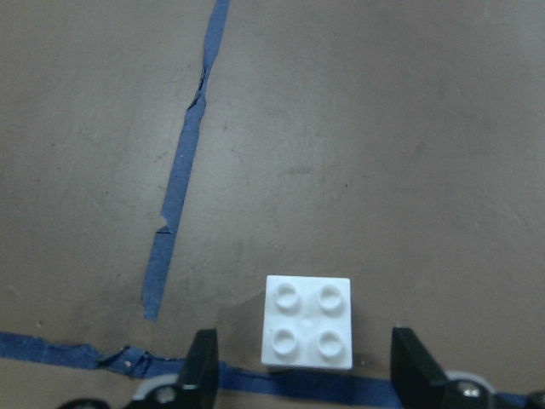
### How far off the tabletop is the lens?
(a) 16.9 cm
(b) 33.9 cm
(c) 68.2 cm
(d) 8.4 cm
a

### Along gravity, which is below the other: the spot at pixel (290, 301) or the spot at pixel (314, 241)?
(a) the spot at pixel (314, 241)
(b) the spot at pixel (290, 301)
a

